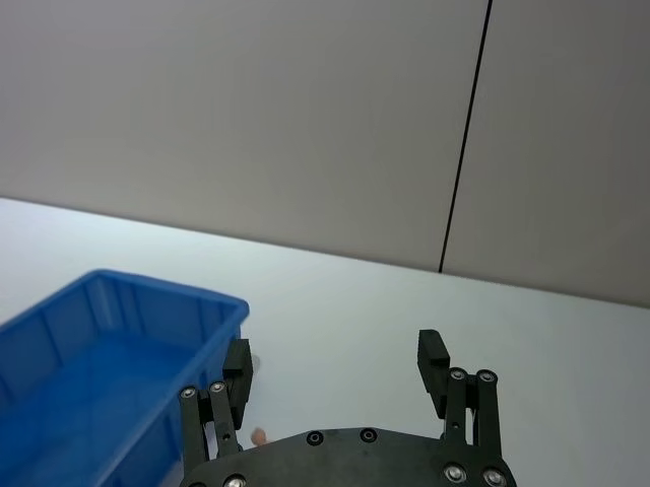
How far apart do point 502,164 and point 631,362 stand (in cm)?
25.2

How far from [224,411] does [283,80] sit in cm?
46.4

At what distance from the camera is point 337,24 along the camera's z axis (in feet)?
1.522

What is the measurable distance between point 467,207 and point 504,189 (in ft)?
0.159

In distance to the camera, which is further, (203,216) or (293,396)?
(203,216)

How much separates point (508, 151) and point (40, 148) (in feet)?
2.386

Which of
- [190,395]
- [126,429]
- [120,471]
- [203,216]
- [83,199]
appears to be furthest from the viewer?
[83,199]

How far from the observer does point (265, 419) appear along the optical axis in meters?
0.340

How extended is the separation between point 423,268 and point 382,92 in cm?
24.5

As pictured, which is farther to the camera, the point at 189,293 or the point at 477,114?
the point at 477,114

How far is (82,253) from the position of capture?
0.574 meters

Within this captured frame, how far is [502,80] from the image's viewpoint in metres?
0.438

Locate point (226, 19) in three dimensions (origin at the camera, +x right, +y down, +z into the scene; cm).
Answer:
(-12.1, -28.1, 49.7)

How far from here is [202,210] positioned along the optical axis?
0.635 m

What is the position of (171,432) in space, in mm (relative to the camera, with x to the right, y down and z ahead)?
(-108, 134, 281)

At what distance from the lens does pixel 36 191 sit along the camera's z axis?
72.0cm

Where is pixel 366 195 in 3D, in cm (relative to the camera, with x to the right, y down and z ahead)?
(5.8, -6.7, 54.7)

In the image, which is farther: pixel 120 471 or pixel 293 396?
pixel 293 396

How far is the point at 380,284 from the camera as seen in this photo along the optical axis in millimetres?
528

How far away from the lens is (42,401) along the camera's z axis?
1.111 ft

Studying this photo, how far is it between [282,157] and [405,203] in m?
0.181

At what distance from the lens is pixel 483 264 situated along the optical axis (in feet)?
1.777

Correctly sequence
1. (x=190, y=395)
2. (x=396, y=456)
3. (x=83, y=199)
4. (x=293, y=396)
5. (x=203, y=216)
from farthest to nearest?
(x=83, y=199), (x=203, y=216), (x=293, y=396), (x=190, y=395), (x=396, y=456)
